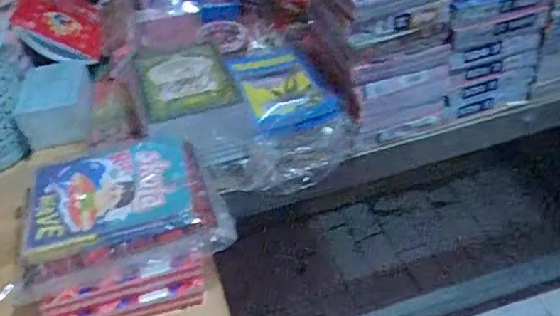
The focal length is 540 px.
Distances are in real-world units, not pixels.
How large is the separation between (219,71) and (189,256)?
346 mm

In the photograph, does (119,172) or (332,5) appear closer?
(119,172)

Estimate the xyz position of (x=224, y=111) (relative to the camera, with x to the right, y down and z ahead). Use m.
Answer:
(-0.083, -0.070, 0.813)

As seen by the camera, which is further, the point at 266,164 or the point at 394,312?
the point at 394,312

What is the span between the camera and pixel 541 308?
1.586m

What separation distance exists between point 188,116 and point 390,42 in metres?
0.323

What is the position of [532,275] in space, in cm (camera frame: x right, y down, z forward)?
(70.4, 32.6, 153.5)

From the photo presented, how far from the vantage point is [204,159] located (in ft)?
2.708

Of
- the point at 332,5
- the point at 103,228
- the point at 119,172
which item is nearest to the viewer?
the point at 103,228

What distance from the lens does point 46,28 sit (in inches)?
41.10

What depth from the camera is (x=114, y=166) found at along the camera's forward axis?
0.752m

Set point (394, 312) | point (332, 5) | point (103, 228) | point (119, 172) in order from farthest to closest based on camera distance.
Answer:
point (394, 312), point (332, 5), point (119, 172), point (103, 228)

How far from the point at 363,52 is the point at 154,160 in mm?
351

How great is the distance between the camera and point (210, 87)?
0.849 m

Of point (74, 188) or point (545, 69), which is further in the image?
point (545, 69)

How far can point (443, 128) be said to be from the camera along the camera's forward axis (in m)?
0.964

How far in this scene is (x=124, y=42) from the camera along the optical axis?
44.25 inches

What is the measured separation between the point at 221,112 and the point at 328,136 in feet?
0.608

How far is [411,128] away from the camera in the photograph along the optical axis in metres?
0.935

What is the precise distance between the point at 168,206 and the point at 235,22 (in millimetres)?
476

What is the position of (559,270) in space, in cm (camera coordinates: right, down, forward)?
(78.3, 31.4, 154.6)

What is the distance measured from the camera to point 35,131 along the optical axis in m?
0.925

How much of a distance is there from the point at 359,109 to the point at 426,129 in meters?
0.142
